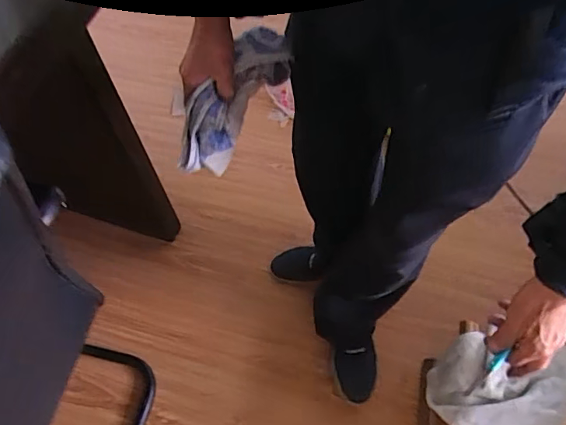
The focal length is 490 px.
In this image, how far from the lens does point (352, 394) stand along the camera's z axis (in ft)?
3.651

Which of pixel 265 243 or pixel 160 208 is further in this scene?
pixel 265 243

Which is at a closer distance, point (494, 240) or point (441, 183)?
point (441, 183)

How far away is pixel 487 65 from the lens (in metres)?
0.479

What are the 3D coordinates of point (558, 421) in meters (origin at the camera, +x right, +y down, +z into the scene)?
(0.467, 0.355, 0.864)

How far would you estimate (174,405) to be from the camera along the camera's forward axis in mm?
1116

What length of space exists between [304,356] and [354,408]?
0.159 meters

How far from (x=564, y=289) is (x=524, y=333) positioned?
0.269 feet

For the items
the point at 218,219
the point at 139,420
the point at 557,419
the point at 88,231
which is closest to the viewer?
the point at 557,419

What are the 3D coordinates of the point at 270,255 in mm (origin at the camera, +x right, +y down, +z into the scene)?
(-34, 117, 1334)

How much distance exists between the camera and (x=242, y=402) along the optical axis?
1.127 meters

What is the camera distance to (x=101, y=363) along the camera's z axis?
1.144 m

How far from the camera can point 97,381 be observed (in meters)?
1.123

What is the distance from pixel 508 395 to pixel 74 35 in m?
0.924

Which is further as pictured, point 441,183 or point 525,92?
point 441,183

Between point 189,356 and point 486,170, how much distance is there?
0.856 metres

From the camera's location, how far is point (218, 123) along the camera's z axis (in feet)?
2.103

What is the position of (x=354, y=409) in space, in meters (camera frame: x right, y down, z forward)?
(0.161, 0.443, 1.119)

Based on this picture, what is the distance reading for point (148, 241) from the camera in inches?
52.01

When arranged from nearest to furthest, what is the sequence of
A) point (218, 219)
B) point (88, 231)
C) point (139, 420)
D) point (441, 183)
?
point (441, 183)
point (139, 420)
point (88, 231)
point (218, 219)

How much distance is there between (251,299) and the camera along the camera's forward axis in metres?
1.275

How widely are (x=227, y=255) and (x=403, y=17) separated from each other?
95.4 cm

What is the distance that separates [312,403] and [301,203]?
1.778 feet
